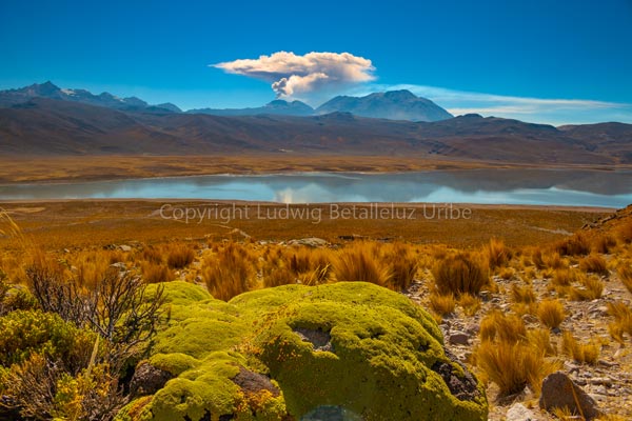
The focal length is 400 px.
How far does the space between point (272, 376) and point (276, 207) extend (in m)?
43.1

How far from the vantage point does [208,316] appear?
10.6 feet

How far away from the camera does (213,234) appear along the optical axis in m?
26.5

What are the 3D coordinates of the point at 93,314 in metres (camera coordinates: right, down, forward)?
(-1.65, 0.77, 2.97)

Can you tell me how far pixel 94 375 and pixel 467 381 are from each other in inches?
96.2

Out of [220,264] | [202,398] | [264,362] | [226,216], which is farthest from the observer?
[226,216]

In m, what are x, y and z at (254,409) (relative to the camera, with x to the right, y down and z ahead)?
(-0.35, 1.13, 2.27)

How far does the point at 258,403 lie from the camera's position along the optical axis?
2.28 meters

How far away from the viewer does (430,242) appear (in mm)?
23766

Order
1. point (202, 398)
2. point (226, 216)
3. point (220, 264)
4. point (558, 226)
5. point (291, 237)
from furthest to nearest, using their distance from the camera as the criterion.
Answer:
point (226, 216) → point (558, 226) → point (291, 237) → point (220, 264) → point (202, 398)

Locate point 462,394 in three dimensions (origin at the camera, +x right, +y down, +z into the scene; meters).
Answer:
(1.02, 1.27, 2.78)

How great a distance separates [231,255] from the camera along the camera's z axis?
331 inches

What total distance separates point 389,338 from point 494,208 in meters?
48.3

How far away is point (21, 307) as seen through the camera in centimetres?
349

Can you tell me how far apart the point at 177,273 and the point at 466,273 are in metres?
5.97

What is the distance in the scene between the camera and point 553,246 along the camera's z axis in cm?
942

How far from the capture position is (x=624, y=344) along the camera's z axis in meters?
4.43

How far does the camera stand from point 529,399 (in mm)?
3504

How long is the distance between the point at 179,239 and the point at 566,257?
759 inches

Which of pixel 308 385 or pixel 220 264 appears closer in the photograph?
pixel 308 385

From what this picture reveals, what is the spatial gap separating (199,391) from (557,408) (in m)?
2.79

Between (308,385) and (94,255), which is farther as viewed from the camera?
(94,255)

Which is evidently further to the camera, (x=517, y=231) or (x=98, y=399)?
(x=517, y=231)
